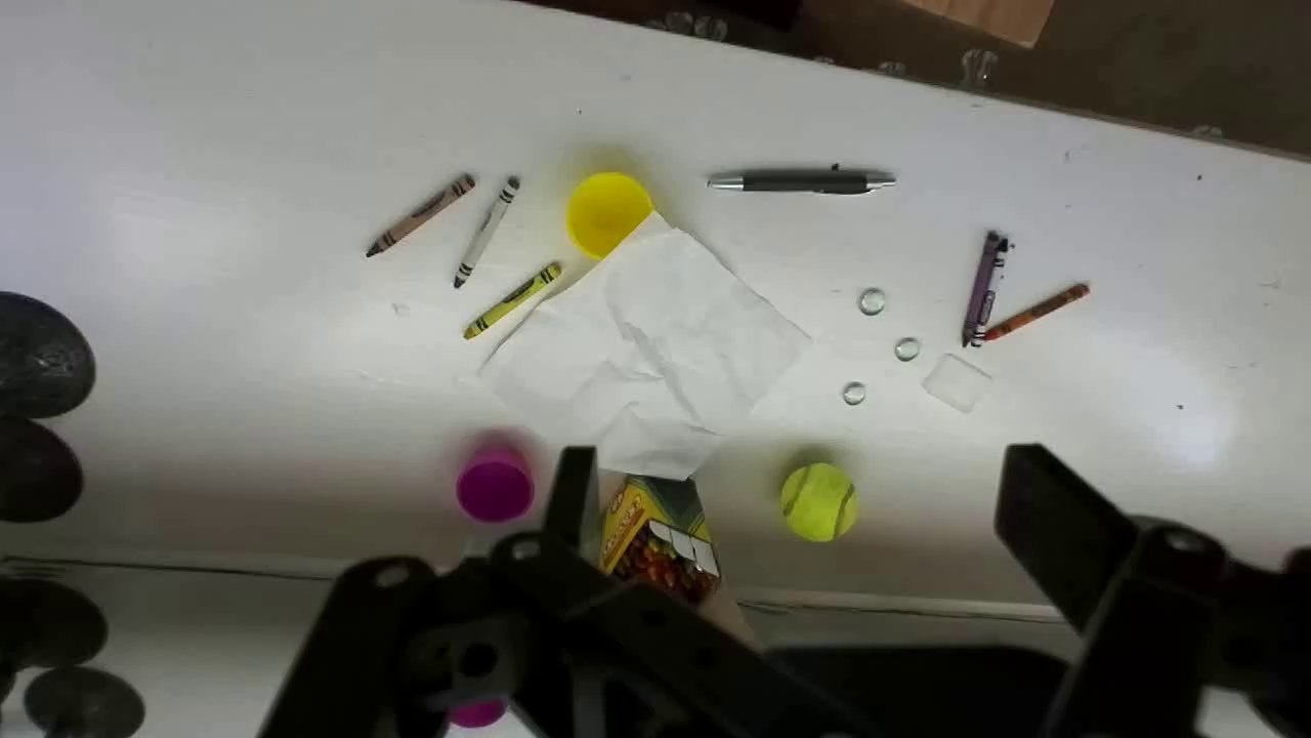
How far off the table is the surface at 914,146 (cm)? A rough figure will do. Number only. 0
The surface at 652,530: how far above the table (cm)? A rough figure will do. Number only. 8
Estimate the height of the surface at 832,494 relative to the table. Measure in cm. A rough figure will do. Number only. 3
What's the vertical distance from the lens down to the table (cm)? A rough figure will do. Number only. 53
